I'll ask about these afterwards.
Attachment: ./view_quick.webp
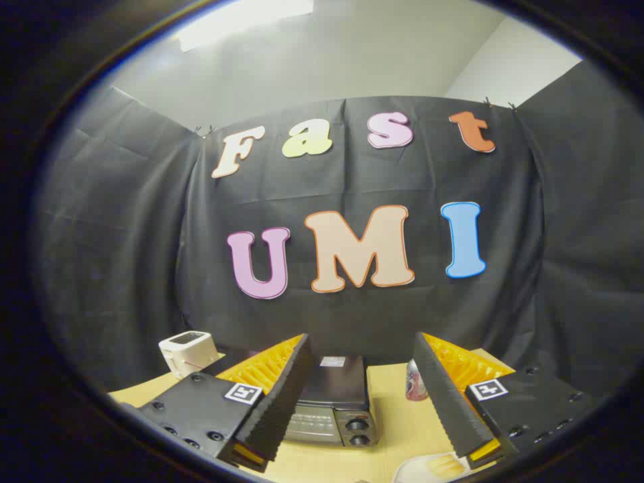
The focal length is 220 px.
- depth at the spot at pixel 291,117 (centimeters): 98.4
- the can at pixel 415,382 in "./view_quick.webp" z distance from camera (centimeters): 40.5
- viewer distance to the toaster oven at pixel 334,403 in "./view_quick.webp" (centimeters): 25.7
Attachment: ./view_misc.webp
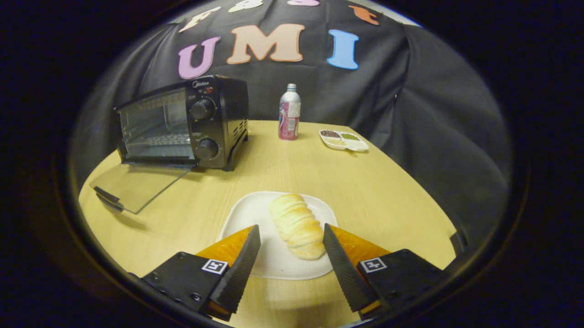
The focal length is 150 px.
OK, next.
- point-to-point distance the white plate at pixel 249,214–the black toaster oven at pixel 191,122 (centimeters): 20.3
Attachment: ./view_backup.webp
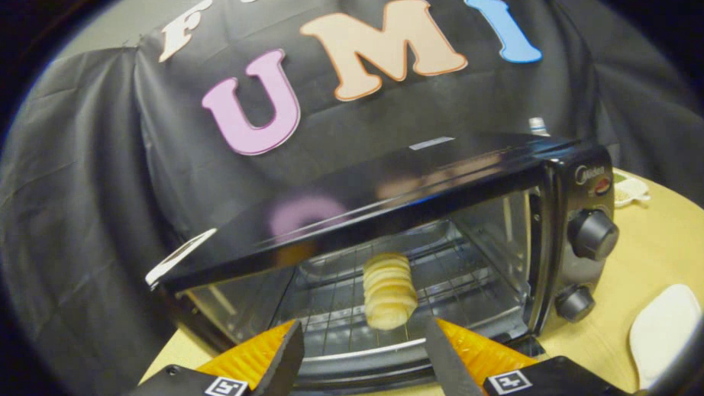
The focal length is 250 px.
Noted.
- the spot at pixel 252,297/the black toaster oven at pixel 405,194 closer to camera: black toaster oven at pixel 405,194
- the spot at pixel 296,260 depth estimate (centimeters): 12.1
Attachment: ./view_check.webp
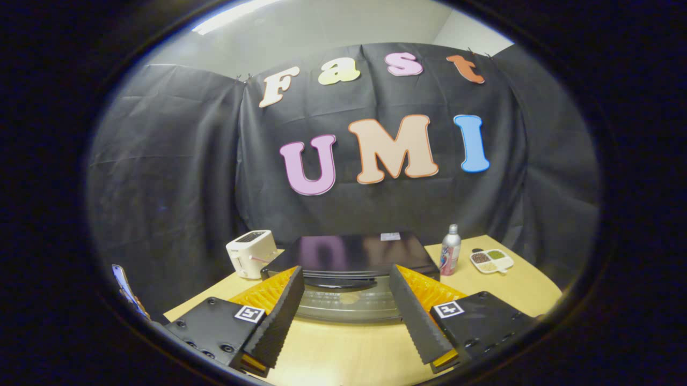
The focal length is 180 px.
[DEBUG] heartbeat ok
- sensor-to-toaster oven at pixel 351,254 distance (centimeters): 35.0
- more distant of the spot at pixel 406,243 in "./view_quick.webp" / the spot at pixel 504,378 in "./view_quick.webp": spot at pixel 406,243 in "./view_quick.webp"
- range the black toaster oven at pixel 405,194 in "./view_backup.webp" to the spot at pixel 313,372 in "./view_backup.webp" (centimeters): 22.9
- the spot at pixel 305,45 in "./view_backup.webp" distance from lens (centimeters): 54.8
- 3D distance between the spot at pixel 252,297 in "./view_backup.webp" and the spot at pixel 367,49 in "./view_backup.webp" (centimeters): 65.0
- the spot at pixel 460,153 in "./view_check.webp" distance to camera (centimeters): 64.8
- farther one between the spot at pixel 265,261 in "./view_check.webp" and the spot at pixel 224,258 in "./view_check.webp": spot at pixel 224,258 in "./view_check.webp"
